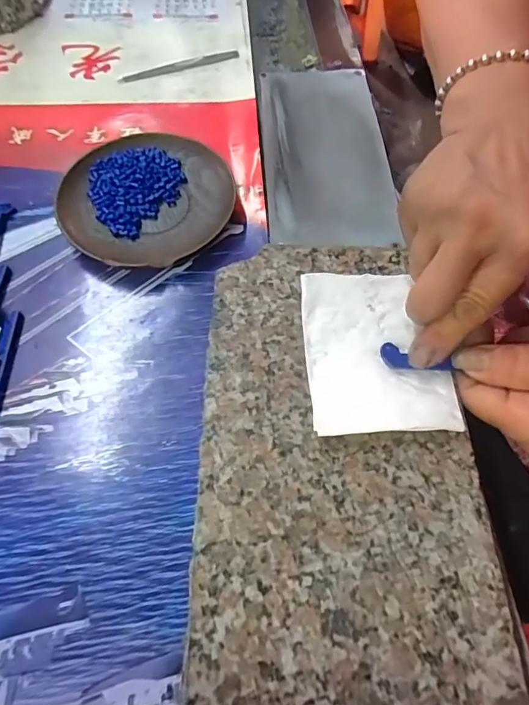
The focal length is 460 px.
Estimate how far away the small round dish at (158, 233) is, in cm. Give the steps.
Edge pixels: (55, 200), (237, 200)
Physical span ≈ 12.4 cm
Span in the image = 237 - 55 = 182 px
Depth = focal length · physical span / span in the image = 460 · 12.4 / 182 = 31.3 cm
